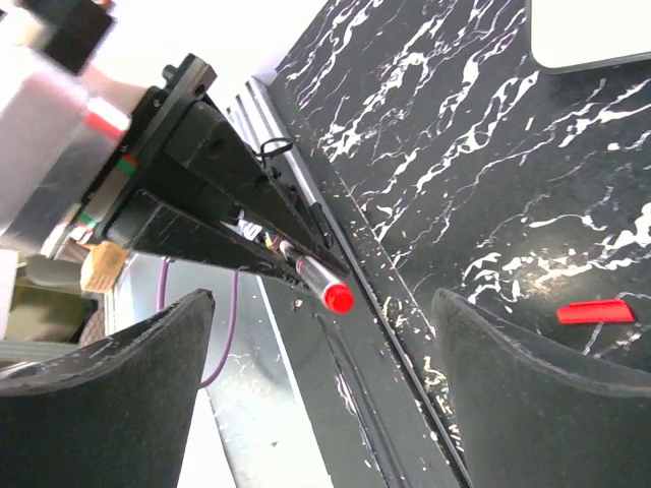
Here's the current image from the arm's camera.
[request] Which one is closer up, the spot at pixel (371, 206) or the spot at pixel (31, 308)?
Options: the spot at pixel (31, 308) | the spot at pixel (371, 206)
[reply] the spot at pixel (371, 206)
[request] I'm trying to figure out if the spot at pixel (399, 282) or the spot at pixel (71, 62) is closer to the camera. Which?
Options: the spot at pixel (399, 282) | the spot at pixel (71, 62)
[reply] the spot at pixel (71, 62)
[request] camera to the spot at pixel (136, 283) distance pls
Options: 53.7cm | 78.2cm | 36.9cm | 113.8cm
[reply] 78.2cm
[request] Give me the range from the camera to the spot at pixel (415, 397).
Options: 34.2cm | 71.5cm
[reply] 34.2cm
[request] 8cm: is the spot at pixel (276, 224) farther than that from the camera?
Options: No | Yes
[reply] Yes
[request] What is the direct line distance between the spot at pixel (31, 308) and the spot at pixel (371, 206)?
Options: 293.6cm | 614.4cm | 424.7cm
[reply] 293.6cm
